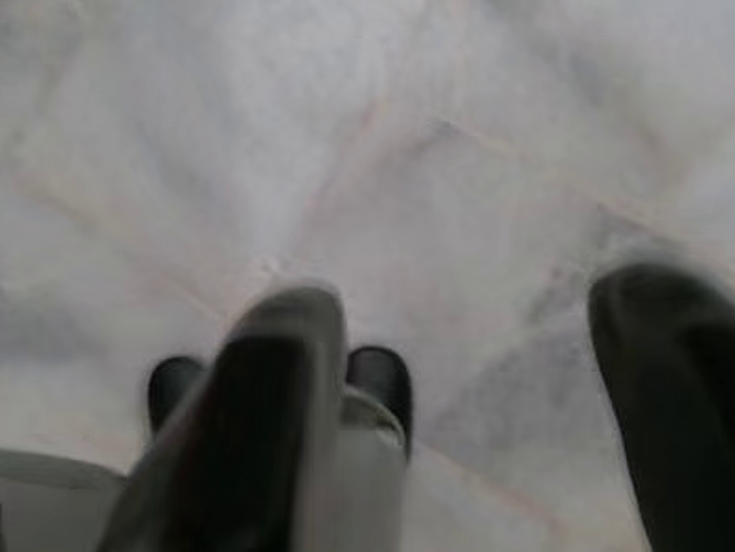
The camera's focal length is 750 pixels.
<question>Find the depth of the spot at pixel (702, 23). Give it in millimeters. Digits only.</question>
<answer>583</answer>
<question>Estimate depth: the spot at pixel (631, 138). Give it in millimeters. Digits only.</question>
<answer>598</answer>
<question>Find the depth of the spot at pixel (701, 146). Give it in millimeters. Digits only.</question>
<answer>594</answer>
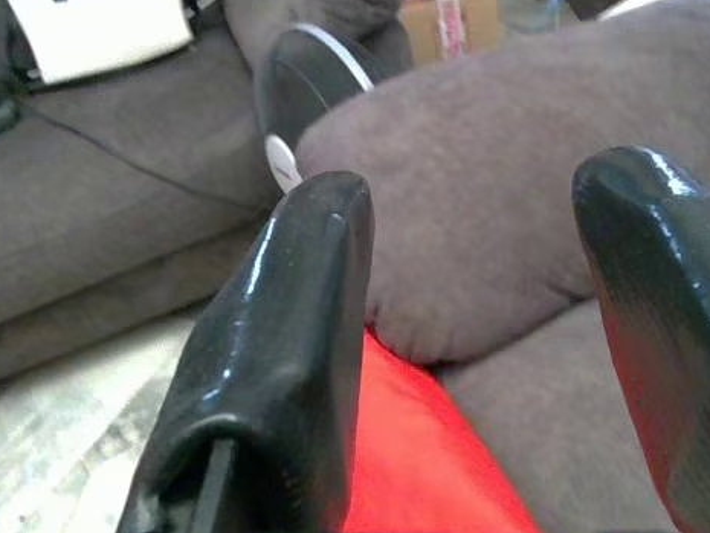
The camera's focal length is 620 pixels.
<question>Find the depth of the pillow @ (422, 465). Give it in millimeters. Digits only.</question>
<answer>392</answer>
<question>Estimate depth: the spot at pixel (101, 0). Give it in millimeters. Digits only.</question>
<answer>1134</answer>
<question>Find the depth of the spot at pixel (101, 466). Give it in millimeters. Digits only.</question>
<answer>1038</answer>
